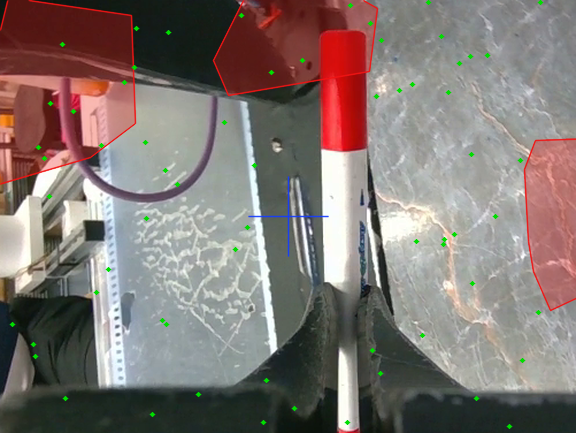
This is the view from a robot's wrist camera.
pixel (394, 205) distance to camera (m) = 0.290
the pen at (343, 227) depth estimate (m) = 0.136
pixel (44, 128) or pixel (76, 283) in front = pixel (76, 283)
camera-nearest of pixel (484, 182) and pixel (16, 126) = pixel (484, 182)
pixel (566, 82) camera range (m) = 0.208
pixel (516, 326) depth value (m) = 0.223
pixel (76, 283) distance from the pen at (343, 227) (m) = 0.952
